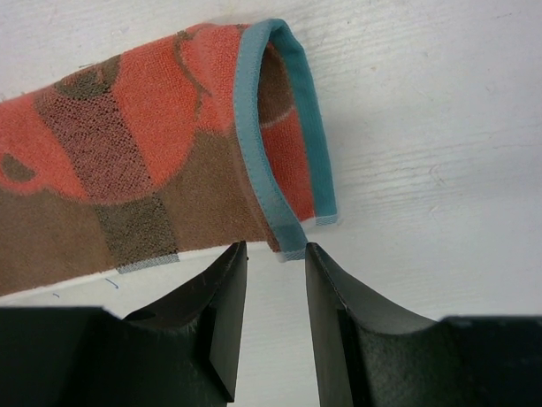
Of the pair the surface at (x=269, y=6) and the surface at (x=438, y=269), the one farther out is the surface at (x=438, y=269).
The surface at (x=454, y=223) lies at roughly twenty-one centimetres from the camera.
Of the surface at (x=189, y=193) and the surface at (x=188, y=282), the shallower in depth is the surface at (x=188, y=282).
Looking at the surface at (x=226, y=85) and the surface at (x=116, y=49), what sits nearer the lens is the surface at (x=226, y=85).
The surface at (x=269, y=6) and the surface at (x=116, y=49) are nine centimetres apart.
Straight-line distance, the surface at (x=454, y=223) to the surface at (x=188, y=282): seventeen centimetres.
